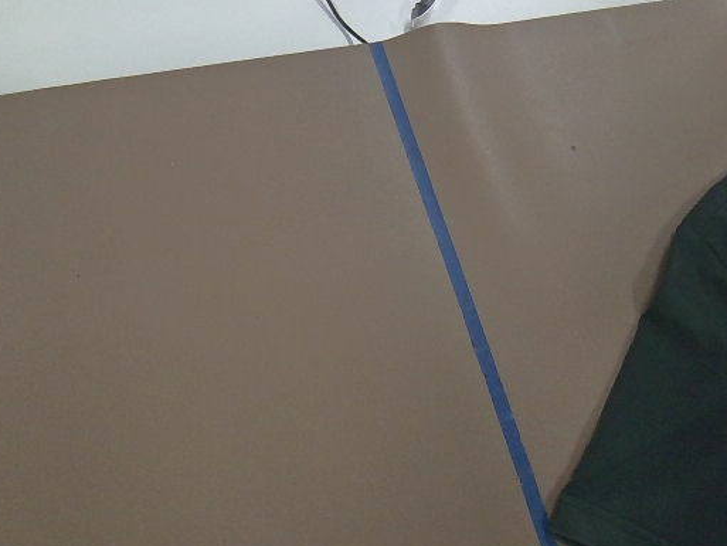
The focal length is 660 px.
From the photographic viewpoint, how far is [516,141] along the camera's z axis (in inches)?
18.78

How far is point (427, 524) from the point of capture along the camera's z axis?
1.251 ft

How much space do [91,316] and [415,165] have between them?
23.1cm

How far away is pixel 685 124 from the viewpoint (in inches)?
19.94

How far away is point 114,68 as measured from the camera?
0.558m

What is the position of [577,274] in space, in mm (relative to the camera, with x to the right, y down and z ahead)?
(146, 1, 449)

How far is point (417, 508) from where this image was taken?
0.383 metres

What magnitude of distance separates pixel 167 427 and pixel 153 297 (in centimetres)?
7.8

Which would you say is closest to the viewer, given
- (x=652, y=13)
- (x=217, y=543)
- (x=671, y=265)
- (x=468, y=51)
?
(x=217, y=543)

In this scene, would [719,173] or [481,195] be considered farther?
[719,173]

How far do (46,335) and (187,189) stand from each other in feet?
0.399

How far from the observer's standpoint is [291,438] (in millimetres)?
385

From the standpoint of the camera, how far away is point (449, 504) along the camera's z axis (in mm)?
387

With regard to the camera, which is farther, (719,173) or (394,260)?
(719,173)

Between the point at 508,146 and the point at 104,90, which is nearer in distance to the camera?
the point at 104,90

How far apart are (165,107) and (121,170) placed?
0.055 m

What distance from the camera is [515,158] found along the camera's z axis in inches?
18.57

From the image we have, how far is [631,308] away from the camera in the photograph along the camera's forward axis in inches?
17.63

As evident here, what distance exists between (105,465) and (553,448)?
261 mm

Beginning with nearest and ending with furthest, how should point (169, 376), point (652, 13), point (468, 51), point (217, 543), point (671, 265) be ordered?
1. point (217, 543)
2. point (169, 376)
3. point (671, 265)
4. point (468, 51)
5. point (652, 13)

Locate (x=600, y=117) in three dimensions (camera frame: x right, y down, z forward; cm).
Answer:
(17.9, -11.8, 49.6)

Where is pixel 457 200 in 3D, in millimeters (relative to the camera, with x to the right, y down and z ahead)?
(64, -50, 453)

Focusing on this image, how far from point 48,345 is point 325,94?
24.3cm
